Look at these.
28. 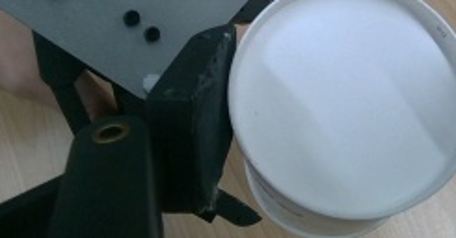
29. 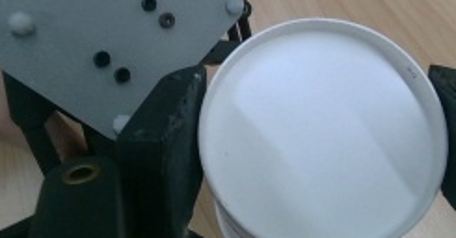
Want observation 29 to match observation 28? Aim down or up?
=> down
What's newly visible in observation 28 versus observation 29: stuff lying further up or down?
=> down
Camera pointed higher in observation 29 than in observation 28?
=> yes
